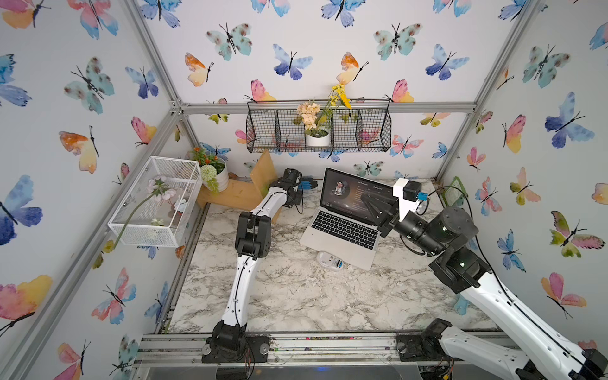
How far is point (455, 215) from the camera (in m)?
0.453
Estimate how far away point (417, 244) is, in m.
0.527
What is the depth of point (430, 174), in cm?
124.5
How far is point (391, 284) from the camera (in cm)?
88.9
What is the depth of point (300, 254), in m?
0.969
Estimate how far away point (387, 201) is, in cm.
55.1
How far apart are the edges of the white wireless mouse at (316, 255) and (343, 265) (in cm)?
10.8
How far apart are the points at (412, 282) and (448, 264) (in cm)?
47.7
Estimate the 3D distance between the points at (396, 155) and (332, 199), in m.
0.390
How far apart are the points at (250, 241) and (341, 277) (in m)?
0.397
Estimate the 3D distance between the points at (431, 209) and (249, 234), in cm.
84.5
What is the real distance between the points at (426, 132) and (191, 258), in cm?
111.9
